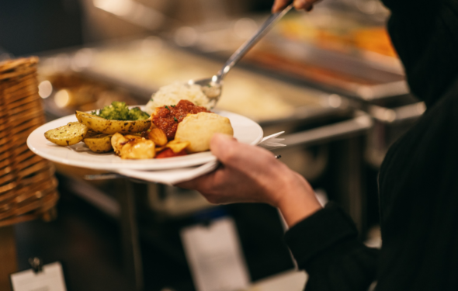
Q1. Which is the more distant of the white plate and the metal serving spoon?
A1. metal serving spoon

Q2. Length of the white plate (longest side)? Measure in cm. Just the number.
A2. 24.1

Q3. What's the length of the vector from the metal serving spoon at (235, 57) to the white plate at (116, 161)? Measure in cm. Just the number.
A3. 32.6

